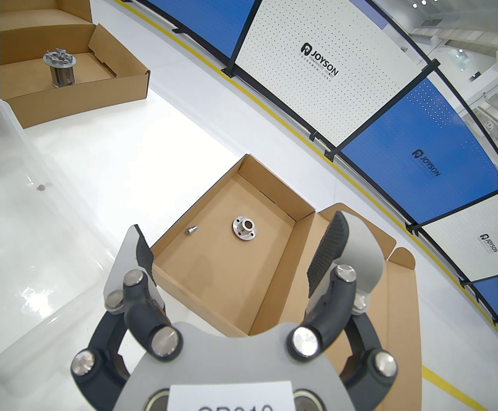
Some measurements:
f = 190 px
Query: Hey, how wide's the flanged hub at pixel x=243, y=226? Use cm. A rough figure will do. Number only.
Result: 5
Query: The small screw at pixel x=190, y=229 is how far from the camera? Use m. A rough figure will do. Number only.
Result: 0.33
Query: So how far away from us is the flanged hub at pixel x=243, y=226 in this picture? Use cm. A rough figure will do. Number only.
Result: 38
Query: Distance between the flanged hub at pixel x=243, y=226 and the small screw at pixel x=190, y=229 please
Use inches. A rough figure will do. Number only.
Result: 4
